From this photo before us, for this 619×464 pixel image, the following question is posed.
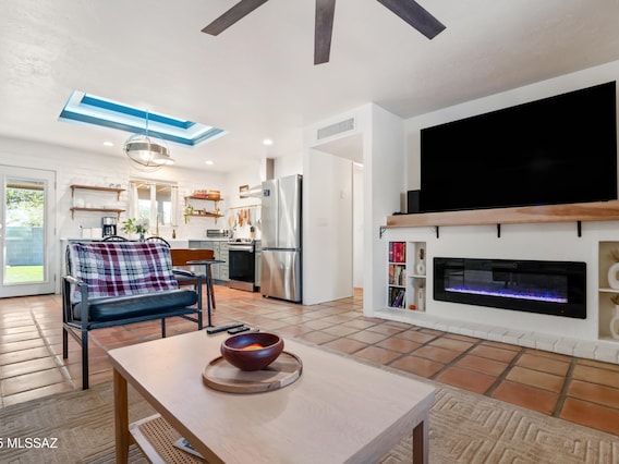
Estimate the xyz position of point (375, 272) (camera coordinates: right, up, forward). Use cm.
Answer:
(78, -48, 378)

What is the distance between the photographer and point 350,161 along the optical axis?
197 inches

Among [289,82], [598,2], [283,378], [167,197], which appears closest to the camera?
[283,378]

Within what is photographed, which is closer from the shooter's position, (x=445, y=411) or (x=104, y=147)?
(x=445, y=411)

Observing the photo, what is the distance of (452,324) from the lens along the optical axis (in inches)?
124

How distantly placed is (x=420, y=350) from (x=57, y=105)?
15.6 ft

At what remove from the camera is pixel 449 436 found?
1.45 meters

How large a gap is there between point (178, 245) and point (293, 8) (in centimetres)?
537

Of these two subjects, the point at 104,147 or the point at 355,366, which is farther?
the point at 104,147

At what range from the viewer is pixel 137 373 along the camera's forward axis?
3.68ft

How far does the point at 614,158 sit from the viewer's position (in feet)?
8.51

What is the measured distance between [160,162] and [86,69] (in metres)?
1.38

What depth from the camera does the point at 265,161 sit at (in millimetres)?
6189

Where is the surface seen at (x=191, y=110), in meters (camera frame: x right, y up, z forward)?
(-1.44, 1.48, 3.94)

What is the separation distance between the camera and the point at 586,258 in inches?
104

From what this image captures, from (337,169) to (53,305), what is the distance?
443cm

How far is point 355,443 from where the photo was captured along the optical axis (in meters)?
0.73

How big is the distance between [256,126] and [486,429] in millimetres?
4185

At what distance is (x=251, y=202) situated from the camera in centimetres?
682

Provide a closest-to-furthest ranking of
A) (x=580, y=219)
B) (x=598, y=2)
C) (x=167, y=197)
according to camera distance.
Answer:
(x=598, y=2) → (x=580, y=219) → (x=167, y=197)

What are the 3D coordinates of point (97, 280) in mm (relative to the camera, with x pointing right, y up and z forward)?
(-1657, -380, 2532)

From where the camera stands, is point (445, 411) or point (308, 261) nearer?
point (445, 411)

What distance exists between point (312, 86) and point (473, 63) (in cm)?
151
